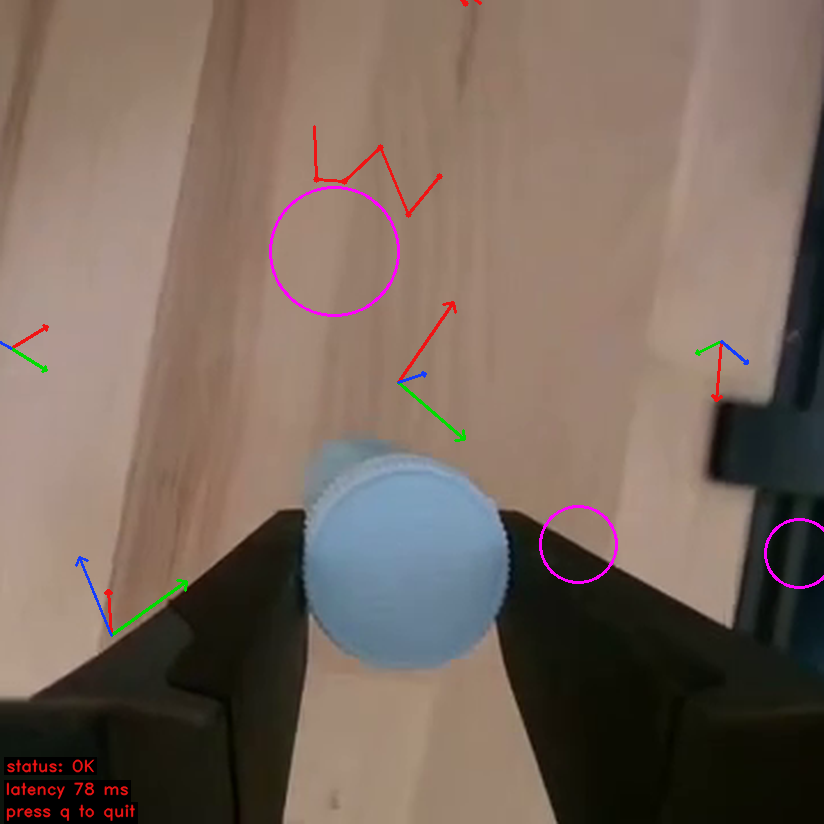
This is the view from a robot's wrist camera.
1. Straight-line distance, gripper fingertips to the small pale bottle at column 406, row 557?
Roughly 1.0 cm
